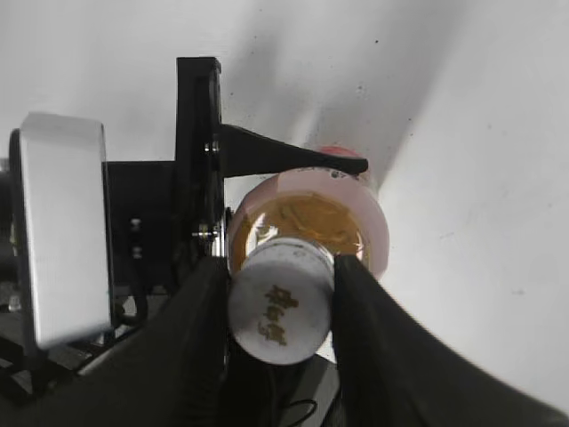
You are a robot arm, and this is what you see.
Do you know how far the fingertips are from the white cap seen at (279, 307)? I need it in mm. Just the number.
17
